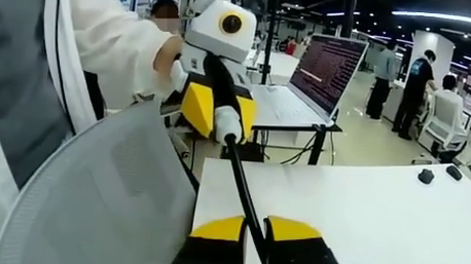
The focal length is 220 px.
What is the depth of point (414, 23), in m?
4.264
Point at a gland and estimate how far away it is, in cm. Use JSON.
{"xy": [227, 123], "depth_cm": 15.7}
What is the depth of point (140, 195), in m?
0.287
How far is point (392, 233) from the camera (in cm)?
40.2
